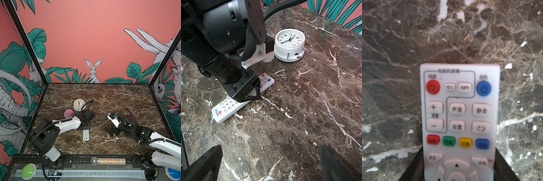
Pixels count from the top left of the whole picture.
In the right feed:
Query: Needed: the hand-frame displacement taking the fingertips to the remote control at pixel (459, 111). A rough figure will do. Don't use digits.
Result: Right two millimetres, then up forty-three millimetres, then back five millimetres.
